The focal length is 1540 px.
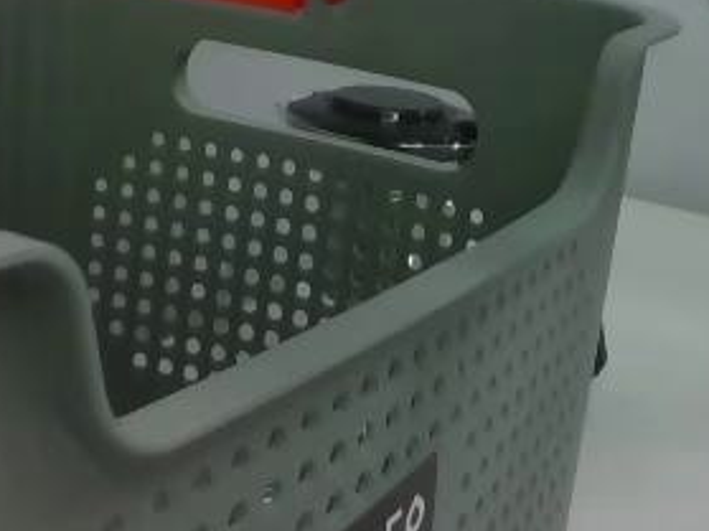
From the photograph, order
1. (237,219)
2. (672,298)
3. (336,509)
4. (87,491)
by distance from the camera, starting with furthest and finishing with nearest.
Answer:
(672,298) → (237,219) → (336,509) → (87,491)

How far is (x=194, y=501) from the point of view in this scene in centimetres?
25.0

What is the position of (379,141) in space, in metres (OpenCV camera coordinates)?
(0.009, -0.047, 0.584)

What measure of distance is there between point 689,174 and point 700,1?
0.365 feet

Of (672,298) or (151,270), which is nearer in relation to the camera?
(151,270)

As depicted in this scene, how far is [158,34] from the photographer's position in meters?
0.522

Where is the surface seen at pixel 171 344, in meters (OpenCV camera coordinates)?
(-0.064, 0.027, 0.550)

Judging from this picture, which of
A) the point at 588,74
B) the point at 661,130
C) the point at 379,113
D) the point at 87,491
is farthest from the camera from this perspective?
the point at 661,130

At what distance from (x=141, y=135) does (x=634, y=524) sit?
8.58 inches

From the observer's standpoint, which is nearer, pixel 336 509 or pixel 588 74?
pixel 336 509

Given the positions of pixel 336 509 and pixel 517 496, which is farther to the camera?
pixel 517 496

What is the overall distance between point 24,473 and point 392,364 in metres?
0.102

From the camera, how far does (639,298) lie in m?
0.775

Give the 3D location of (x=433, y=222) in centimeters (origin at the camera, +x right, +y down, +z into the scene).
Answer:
(2.5, -1.4, 49.1)

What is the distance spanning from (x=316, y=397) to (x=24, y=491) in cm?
7.1

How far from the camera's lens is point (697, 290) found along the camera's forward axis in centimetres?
79.6

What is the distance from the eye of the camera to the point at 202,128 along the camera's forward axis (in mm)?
525

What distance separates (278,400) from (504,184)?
0.770ft

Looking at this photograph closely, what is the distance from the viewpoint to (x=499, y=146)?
473 mm

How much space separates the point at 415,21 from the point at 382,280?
86 mm

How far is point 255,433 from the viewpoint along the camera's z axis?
10.23 inches

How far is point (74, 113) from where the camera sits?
537 millimetres

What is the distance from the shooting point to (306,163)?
0.512m
